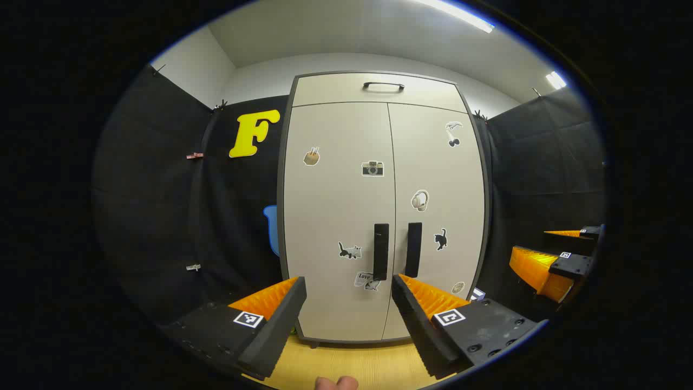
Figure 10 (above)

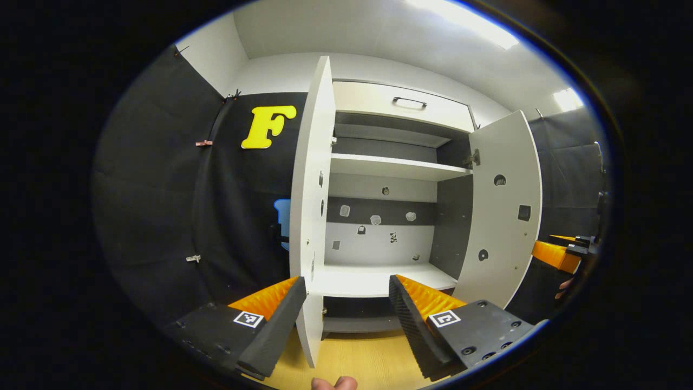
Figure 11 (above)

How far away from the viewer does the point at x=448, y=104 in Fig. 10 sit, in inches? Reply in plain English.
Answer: Seen from the camera, the point at x=448, y=104 in Fig. 10 lies at a depth of 15.0 inches.
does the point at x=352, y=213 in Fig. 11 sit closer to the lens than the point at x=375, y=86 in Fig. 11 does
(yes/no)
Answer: no
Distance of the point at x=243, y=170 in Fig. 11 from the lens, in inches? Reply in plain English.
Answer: Relative to the camera, the point at x=243, y=170 in Fig. 11 sits at a depth of 13.7 inches.
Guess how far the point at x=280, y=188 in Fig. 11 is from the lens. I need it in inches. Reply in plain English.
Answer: The distance between the lens and the point at x=280, y=188 in Fig. 11 is 13.9 inches.
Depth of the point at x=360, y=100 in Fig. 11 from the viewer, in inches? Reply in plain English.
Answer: The z-distance from the camera to the point at x=360, y=100 in Fig. 11 is 8.4 inches.
